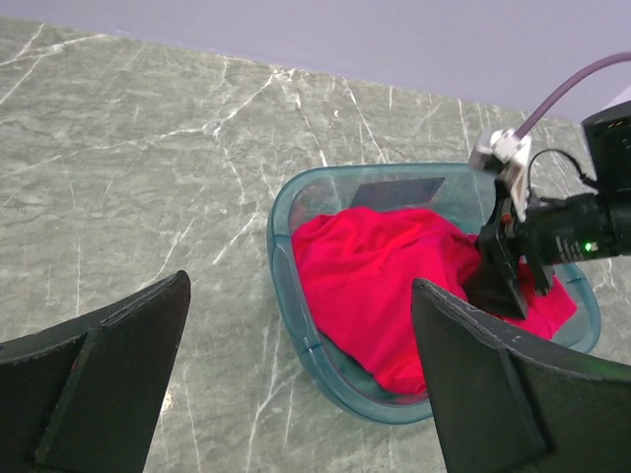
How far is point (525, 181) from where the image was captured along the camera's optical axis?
1.111 ft

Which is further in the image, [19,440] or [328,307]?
[328,307]

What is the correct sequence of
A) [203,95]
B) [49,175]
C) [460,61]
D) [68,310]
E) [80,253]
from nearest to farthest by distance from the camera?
[68,310], [80,253], [49,175], [203,95], [460,61]

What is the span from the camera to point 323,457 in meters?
0.341

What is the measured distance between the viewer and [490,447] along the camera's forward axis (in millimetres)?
82

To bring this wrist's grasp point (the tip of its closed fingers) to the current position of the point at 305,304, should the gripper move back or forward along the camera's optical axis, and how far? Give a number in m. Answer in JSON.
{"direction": "forward", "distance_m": 0.168}

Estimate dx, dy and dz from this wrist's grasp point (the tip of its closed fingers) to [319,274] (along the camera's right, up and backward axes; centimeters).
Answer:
(1.2, -1.9, -25.3)

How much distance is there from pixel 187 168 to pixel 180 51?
8.17 inches

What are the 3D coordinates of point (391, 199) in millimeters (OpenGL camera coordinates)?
(94, 48, -469)

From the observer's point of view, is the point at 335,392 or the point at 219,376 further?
the point at 219,376

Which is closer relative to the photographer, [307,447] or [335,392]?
[335,392]

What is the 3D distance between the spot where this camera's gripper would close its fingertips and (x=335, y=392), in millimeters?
177

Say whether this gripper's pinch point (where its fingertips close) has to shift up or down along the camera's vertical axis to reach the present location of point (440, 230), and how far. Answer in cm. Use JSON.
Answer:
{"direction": "up", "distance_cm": 2.8}

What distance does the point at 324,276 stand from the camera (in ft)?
1.326

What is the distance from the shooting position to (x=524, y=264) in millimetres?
367

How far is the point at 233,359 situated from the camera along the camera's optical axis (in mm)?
358

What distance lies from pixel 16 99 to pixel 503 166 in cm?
50.2

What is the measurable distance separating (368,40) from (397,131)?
0.145 m

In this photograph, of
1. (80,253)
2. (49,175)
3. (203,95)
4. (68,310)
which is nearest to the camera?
(68,310)

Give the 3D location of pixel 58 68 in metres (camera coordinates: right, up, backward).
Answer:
(-0.304, 0.203, -0.453)

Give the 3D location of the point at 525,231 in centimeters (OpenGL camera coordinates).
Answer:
(18.7, 0.7, -34.1)

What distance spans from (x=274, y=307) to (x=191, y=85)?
1.060 feet

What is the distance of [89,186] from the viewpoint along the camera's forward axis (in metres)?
0.394

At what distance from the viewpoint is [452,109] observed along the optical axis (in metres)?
0.693

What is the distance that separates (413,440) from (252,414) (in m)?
0.161

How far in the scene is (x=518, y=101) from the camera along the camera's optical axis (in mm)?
760

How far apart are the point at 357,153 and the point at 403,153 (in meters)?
0.083
